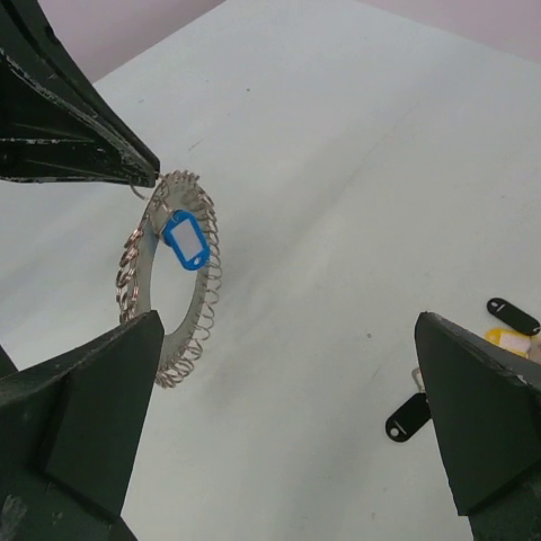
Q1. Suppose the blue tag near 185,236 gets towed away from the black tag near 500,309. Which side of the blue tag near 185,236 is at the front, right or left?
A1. left

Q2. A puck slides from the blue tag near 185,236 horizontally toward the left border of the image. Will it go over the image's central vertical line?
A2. no

